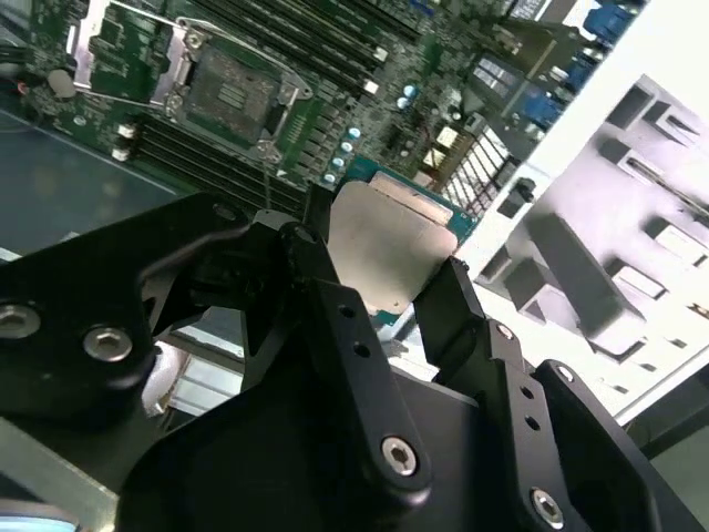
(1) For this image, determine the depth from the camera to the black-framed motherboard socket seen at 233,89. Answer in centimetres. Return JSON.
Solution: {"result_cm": 31.9}
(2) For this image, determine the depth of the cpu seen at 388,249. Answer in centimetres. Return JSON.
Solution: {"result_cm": 14.7}
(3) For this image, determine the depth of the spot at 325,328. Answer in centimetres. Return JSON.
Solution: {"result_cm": 8.0}
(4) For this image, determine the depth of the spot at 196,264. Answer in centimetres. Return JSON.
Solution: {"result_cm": 9.9}
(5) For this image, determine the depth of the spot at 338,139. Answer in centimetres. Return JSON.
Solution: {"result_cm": 33.8}
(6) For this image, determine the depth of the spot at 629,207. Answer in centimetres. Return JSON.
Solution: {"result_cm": 37.0}
